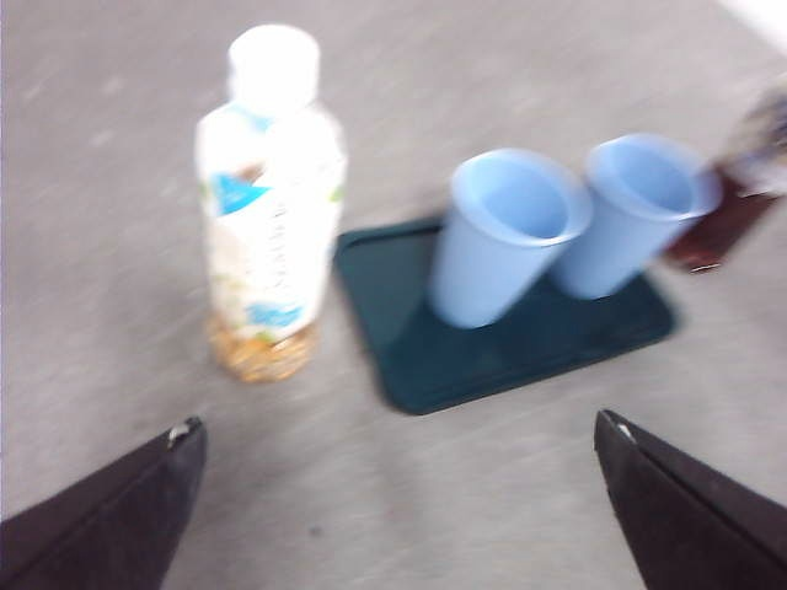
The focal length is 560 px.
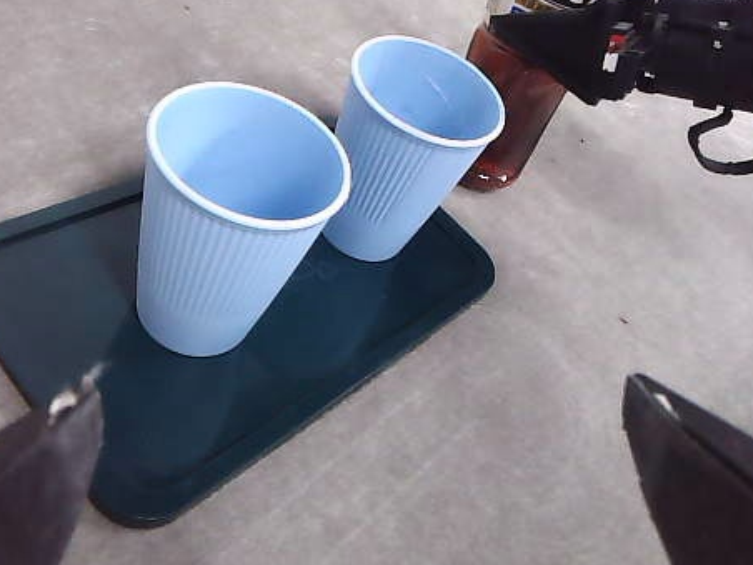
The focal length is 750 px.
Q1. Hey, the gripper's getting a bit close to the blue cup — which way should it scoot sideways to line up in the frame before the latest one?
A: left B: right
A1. B

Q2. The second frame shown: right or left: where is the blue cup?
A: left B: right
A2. A

